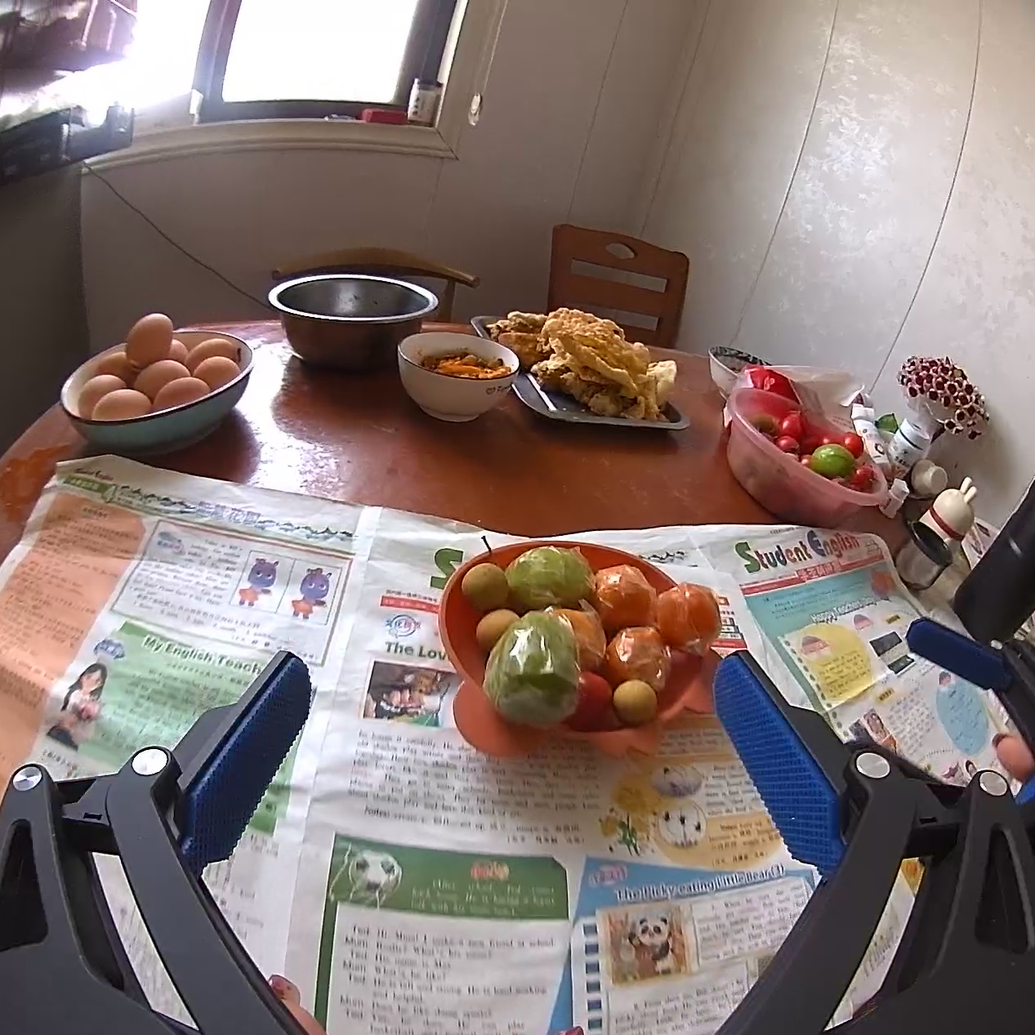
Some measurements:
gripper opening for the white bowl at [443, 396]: 10.2 cm
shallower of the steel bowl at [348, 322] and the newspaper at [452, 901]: the newspaper
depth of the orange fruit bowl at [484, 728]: 21.5 cm
